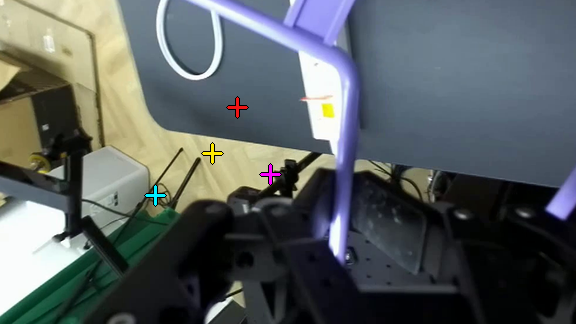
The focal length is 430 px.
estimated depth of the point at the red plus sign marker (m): 0.69
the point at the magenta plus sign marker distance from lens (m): 1.87
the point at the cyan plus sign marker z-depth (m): 2.46
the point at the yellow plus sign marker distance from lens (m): 2.05
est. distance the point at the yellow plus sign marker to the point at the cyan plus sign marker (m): 0.62
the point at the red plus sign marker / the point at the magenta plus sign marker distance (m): 1.19
